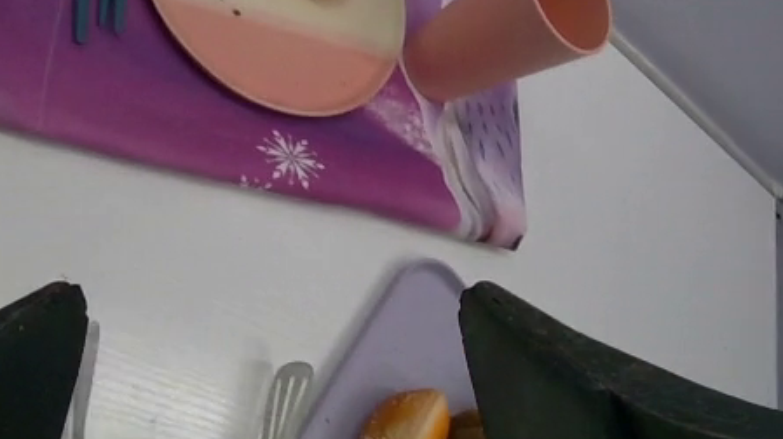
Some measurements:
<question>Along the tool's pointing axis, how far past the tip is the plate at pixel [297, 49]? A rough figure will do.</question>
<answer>Approx. 12 inches.</answer>
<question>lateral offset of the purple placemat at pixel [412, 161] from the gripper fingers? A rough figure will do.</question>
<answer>Right by 3 inches.</answer>
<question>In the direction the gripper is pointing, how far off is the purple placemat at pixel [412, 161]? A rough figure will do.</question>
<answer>Approx. 10 inches.</answer>
